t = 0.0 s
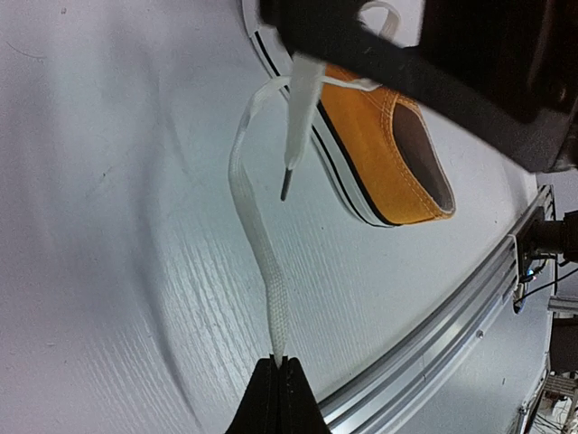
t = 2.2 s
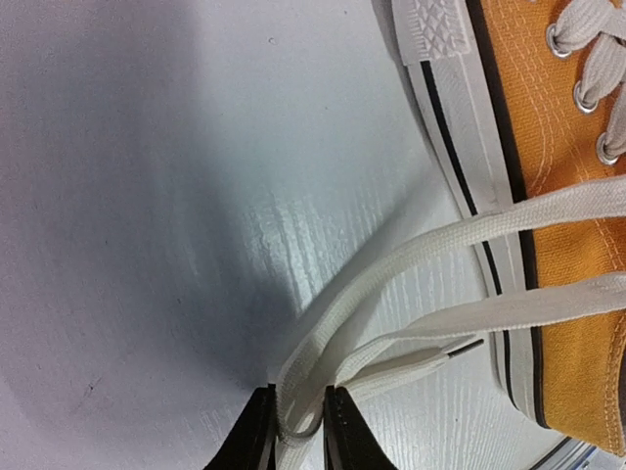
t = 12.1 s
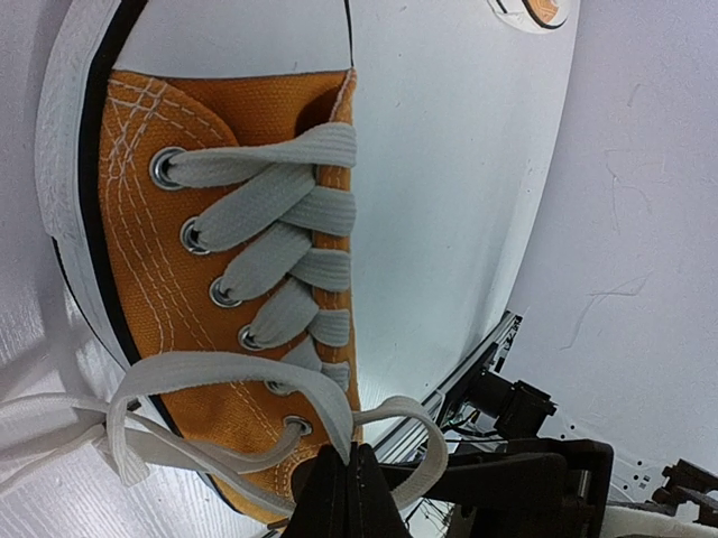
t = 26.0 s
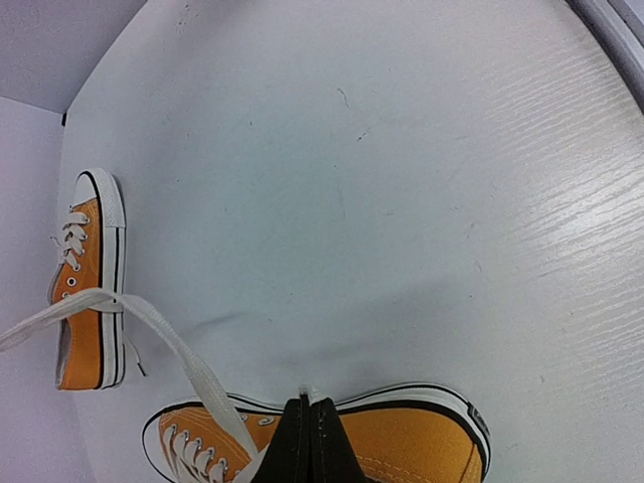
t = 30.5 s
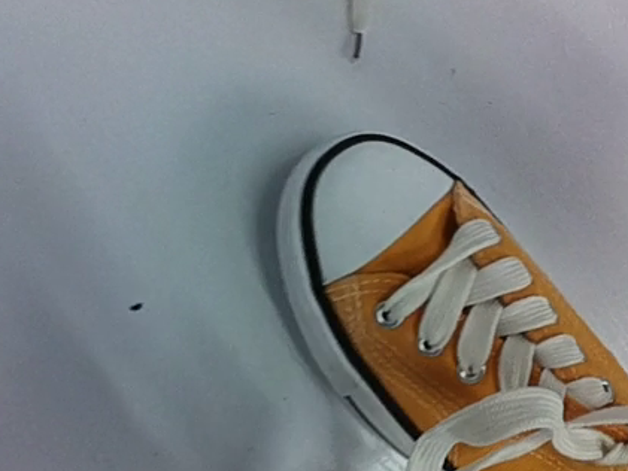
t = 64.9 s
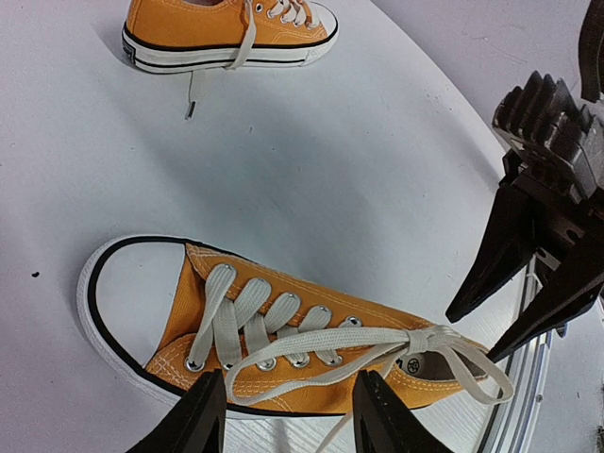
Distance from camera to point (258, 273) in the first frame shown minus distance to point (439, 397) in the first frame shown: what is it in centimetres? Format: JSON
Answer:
{"estimate_cm": -8.9}
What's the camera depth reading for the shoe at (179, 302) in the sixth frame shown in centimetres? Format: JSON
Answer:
{"estimate_cm": 13.3}
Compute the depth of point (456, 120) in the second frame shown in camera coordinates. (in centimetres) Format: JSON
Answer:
{"estimate_cm": 8.1}
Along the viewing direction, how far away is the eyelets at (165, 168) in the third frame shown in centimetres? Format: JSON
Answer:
{"estimate_cm": 7.0}
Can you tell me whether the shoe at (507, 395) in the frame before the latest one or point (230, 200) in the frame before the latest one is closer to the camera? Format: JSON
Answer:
{"estimate": "shoe at (507, 395) in the frame before the latest one"}
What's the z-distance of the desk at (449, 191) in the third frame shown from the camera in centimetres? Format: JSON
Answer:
{"estimate_cm": 26.9}
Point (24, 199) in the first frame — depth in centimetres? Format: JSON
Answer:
{"estimate_cm": 13.0}
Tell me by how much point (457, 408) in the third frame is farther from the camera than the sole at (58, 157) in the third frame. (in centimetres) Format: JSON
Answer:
{"estimate_cm": 46.1}
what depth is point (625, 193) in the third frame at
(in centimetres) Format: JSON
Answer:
{"estimate_cm": 49.9}
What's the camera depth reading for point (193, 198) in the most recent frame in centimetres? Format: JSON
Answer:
{"estimate_cm": 20.5}
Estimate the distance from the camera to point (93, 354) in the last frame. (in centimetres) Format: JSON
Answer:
{"estimate_cm": 14.0}
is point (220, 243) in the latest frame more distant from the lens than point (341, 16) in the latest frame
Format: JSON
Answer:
{"estimate": false}
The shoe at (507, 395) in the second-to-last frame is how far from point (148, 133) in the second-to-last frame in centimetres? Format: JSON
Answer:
{"estimate_cm": 18.1}
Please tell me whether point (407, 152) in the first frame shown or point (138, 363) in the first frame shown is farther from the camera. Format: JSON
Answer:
{"estimate": "point (407, 152) in the first frame shown"}
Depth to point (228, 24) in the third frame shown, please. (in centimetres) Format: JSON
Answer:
{"estimate_cm": 6.1}
